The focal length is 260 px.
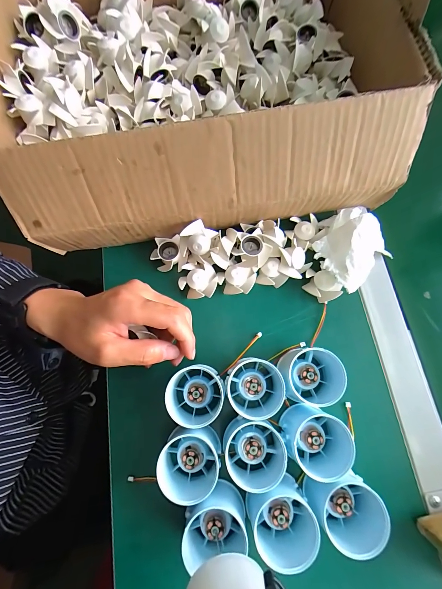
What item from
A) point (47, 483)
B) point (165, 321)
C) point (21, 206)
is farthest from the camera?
point (47, 483)

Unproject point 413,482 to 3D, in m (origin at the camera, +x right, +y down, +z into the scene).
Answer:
(0.191, 0.186, 0.261)

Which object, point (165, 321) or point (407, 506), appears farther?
point (407, 506)

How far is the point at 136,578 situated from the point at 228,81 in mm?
520

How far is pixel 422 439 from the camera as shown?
0.906ft

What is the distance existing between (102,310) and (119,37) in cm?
31.6

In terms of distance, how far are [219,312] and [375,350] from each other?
0.584ft

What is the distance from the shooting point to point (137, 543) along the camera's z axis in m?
0.247

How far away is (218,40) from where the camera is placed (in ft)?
1.075

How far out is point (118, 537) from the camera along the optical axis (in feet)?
0.829

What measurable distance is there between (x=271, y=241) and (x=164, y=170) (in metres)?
0.132

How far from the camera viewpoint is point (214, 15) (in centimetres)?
31.7

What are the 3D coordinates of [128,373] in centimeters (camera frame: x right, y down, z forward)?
(-10.1, 8.7, 29.0)

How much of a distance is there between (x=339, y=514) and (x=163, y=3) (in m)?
0.609

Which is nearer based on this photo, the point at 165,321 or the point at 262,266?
the point at 165,321

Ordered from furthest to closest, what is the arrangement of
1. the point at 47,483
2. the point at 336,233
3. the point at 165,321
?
1. the point at 47,483
2. the point at 336,233
3. the point at 165,321

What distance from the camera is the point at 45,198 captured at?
9.73 inches

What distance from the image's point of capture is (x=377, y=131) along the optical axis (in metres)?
0.238

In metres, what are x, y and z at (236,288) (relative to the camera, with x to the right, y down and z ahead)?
(0.017, -0.007, 0.296)

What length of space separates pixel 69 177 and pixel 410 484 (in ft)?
1.438

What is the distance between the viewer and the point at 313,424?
25.3 cm

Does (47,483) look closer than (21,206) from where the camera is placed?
No

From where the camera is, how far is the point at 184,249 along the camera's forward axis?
0.949 ft
